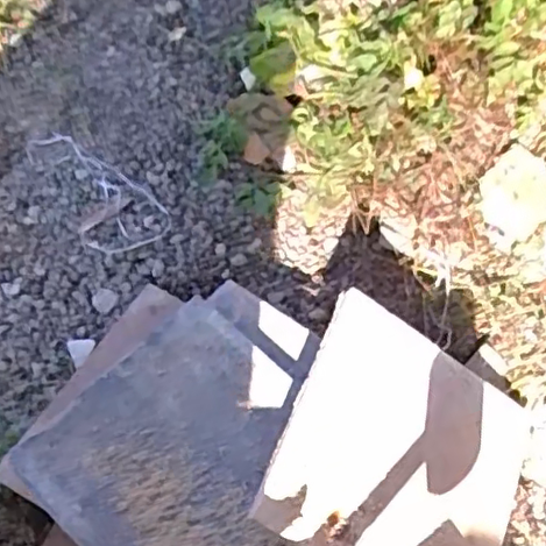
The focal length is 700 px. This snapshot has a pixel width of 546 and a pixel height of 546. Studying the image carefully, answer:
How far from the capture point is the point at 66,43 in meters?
0.938

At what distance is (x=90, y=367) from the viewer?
68.4 centimetres

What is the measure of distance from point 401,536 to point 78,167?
1.838 feet

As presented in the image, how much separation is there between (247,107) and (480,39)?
294mm

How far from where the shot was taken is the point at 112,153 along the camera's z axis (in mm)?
870

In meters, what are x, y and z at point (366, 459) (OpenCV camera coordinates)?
(0.084, 0.168, 0.613)

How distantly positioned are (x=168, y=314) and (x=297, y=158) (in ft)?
0.883

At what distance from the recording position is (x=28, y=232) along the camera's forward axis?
81.9 centimetres

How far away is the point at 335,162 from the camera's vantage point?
0.867 meters

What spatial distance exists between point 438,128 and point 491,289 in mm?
211

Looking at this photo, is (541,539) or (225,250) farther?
(225,250)

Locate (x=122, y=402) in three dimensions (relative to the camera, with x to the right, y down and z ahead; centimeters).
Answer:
(-14.0, 12.2, 64.2)

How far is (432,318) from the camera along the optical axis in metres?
0.786

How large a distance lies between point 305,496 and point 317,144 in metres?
0.450

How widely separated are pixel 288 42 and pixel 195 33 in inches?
4.89

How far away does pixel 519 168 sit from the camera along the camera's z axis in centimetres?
85.3

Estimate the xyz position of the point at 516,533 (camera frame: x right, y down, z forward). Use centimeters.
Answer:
(24.2, 25.9, 66.4)

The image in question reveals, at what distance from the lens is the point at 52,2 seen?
0.969 m

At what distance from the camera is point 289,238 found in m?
0.840
